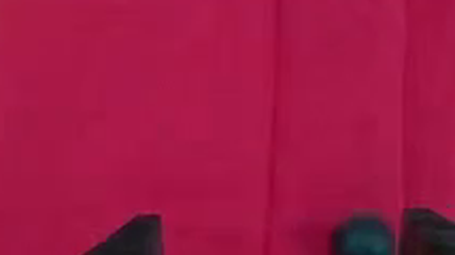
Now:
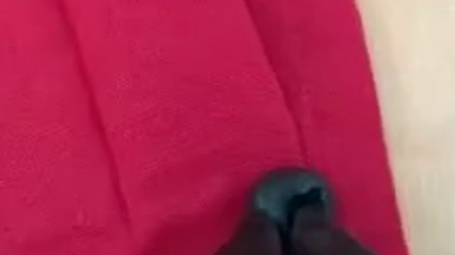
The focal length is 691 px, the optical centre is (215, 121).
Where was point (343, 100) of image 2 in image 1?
[440, 78]
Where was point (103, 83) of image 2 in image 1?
[287, 42]
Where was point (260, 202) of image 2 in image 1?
moved
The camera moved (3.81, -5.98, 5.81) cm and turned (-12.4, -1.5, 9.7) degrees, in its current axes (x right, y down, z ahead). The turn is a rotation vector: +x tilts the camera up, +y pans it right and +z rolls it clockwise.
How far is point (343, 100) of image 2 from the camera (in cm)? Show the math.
Same point in image 1: (440, 78)
Lens distortion: small
With the camera's turn undone = (440, 78) rotated by (12.4, 1.5, -9.7) degrees = (447, -119)
Disparity in y = -119 - 100 = -219 px
Pixels from centre = -119 - 121 = -240 px
Depth = (focal length * move down - pixels from centre * move ahead) / disparity = (691 * (-5.98) - (-240) * 5.81) / (-219) = (-4132.18 - (-1394.4)) / (-219) = -2737.78 / (-219) = 12.5 cm
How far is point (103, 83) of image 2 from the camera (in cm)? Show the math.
Same point in image 1: (287, 42)
Lens distortion: small
With the camera's turn undone = (287, 42) rotated by (12.4, 1.5, -9.7) degrees = (281, -129)
Disparity in y = -129 - 83 = -212 px
Pixels from centre = -129 - 121 = -250 px
Depth = (focal length * move down - pixels from centre * move ahead) / disparity = (691 * (-5.98) - (-250) * 5.81) / (-212) = (-4132.18 - (-1452.5)) / (-212) = -2679.68 / (-212) = 12.6 cm
